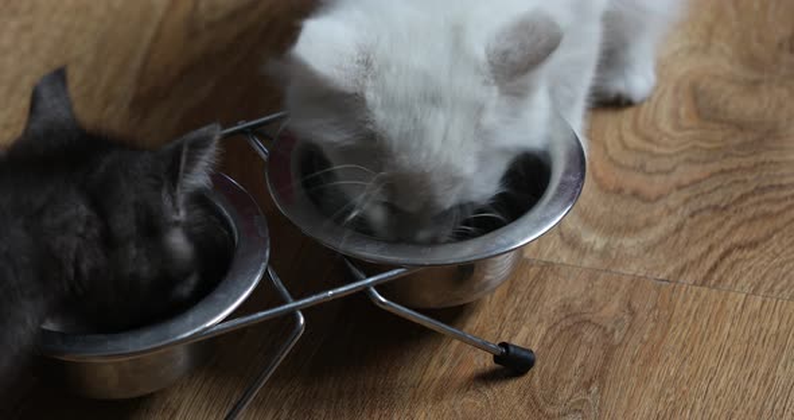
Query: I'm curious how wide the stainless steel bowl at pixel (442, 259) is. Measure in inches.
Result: 4.4 inches.
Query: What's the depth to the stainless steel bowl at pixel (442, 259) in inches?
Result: 21.7 inches.
